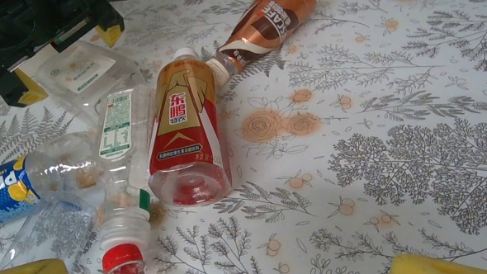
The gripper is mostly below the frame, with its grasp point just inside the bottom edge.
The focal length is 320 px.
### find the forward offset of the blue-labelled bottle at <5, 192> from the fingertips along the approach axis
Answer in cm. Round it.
19 cm

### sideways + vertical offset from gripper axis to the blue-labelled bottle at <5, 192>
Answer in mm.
208 mm left / 93 mm down

